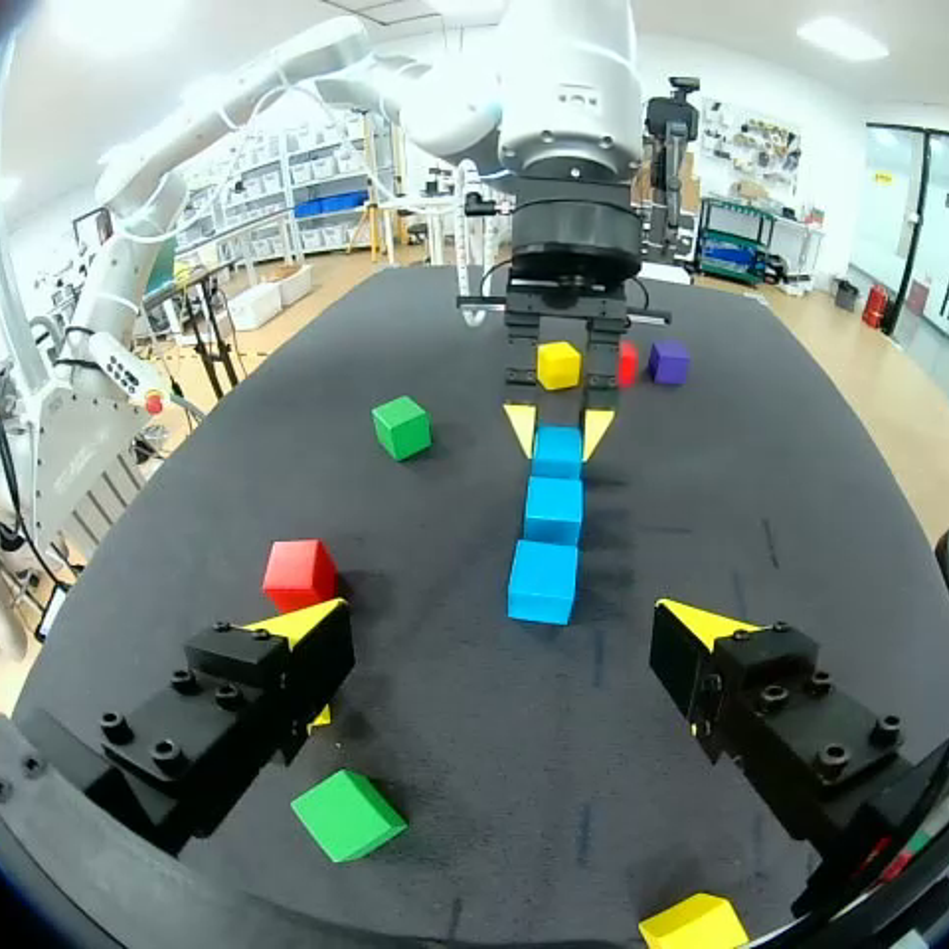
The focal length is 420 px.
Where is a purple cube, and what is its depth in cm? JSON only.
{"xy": [669, 356], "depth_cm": 35.7}
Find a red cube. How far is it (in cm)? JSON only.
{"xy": [299, 582], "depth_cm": 17.7}
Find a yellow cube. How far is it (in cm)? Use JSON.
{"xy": [558, 364], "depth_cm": 35.2}
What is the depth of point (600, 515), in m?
0.253
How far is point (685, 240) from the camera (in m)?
3.036
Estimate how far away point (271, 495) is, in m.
0.261
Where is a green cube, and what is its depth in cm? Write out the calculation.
Position in the image: (400, 420)
Endpoints: (390, 401), (416, 454)
Size in the image = sqrt((416 - 390)**2 + (454 - 401)**2) = 59 px
Real size ~ 4.3 cm
Depth = focal length * real size / size in the image = 420 * 4.3 / 59 = 30.6 cm
